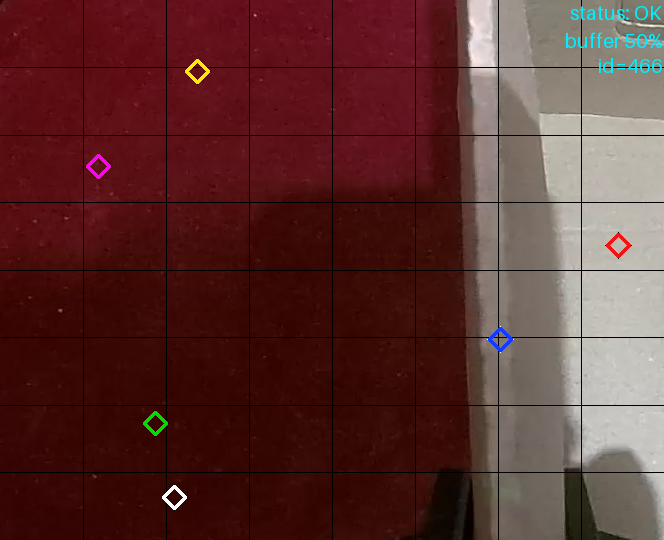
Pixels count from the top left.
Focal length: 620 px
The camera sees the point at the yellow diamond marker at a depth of 24.5 cm.
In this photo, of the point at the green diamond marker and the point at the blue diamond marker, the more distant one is the point at the green diamond marker.
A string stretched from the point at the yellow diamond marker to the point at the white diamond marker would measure 16.1 cm.
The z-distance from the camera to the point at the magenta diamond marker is 23.6 cm.
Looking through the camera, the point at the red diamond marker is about 17.4 cm away.
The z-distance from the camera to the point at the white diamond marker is 17.5 cm.
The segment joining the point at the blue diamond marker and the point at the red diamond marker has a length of 13.0 cm.
